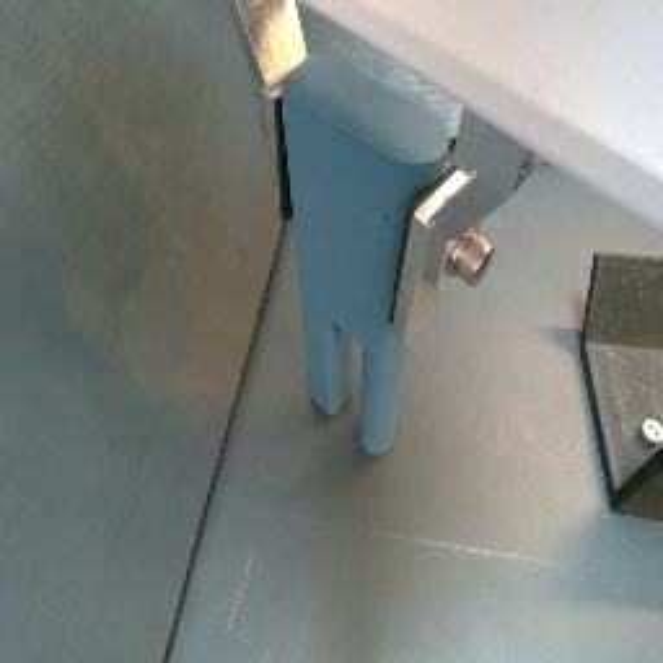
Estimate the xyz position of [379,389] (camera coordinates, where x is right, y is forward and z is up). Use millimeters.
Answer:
(25, 183, -19)

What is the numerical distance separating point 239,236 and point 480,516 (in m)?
0.195

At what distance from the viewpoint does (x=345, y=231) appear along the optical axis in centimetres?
14.6

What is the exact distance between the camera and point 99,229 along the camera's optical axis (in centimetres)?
20.7

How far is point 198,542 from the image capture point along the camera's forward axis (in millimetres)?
213

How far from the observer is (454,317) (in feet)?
0.880

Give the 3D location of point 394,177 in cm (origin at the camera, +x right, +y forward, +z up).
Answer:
(2.0, 11.3, 3.3)

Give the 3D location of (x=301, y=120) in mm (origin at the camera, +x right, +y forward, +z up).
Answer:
(-7, 122, 49)

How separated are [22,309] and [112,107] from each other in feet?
0.344

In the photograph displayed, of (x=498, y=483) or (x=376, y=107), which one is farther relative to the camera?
(x=498, y=483)

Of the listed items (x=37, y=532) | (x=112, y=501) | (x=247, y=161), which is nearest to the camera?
(x=37, y=532)

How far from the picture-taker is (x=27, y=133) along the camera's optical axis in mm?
193

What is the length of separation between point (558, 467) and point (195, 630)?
0.650ft

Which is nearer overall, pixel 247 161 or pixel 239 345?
pixel 239 345

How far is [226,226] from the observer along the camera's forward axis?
269 mm

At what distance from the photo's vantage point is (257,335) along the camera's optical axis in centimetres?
27.2

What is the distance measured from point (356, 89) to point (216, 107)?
19.9 cm

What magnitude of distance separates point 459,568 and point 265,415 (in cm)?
12.3

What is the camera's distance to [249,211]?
288mm

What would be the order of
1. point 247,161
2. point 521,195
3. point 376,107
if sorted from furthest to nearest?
point 521,195, point 247,161, point 376,107

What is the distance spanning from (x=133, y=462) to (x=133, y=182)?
0.116 metres

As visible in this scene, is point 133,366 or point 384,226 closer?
point 384,226

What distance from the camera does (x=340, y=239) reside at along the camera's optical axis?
0.151 metres
